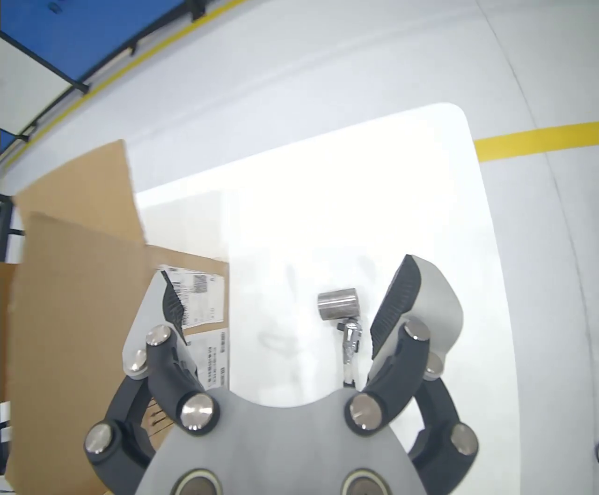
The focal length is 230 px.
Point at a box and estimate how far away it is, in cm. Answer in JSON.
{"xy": [88, 267], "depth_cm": 18.5}
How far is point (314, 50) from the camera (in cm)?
118.7
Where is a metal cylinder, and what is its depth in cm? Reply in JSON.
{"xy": [335, 304], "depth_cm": 29.8}
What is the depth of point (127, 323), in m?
0.221
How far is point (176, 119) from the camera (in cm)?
147.7
